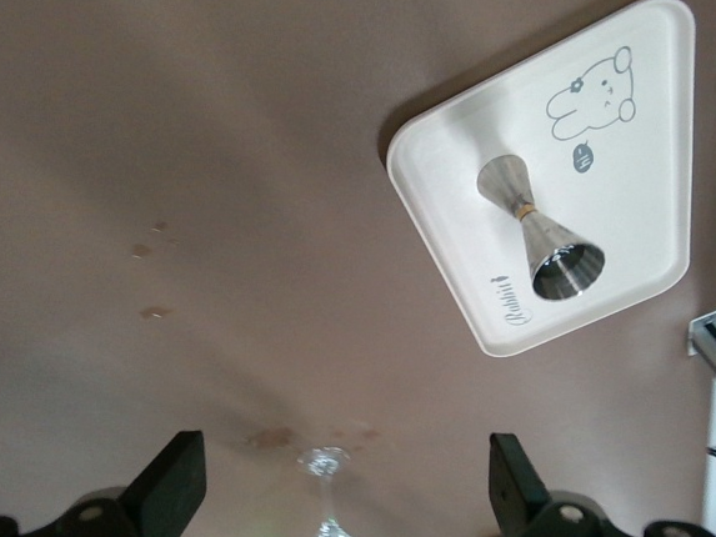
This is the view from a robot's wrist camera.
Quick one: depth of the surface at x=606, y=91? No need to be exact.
Approx. 13 inches
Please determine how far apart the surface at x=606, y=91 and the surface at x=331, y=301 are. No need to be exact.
Approx. 11 inches
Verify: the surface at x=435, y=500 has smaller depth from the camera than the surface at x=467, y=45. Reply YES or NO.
NO
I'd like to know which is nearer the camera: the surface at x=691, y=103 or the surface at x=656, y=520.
The surface at x=691, y=103
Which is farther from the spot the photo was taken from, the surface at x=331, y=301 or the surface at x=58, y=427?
The surface at x=58, y=427
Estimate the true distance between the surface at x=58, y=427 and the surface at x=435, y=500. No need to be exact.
Approx. 23 inches
